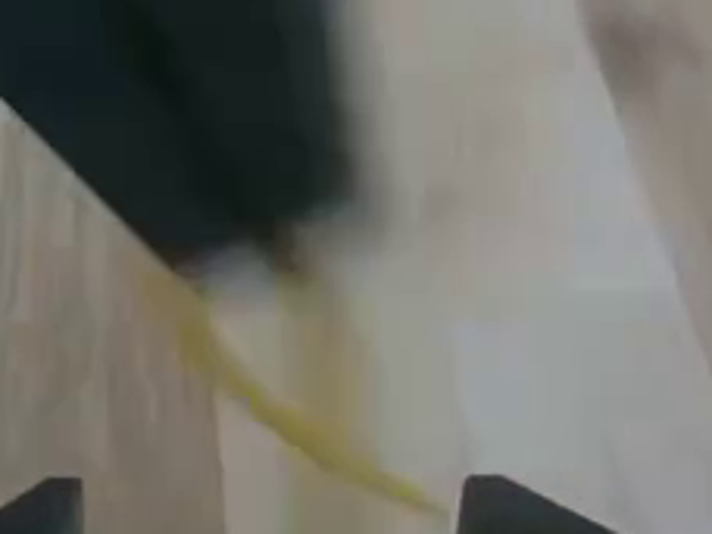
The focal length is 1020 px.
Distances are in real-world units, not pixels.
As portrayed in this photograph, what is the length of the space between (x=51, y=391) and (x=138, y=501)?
3.1 cm

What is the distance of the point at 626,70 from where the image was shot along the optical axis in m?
0.230

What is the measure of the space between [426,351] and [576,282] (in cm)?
3.1

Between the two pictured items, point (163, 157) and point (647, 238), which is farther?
point (647, 238)

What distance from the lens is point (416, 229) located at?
0.210 metres

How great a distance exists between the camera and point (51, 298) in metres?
0.205

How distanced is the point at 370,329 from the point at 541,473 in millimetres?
41

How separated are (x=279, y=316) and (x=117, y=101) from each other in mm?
151

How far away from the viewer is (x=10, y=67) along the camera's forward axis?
0.050m

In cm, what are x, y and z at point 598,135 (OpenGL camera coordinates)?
(4.8, 2.6, -22.1)

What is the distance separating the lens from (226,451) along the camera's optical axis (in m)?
0.184

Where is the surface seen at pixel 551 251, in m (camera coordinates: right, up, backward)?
(0.036, 0.003, -0.205)

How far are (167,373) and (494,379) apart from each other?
62 mm

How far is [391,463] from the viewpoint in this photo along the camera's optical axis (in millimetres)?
181

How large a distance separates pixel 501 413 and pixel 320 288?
0.043 meters

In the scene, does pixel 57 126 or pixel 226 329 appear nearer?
pixel 57 126

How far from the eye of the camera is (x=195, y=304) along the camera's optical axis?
0.665 feet

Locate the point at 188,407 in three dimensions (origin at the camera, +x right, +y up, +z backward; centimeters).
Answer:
(-3.2, -2.7, -19.0)

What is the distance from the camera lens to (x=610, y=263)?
0.666 ft

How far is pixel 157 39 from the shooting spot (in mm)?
49
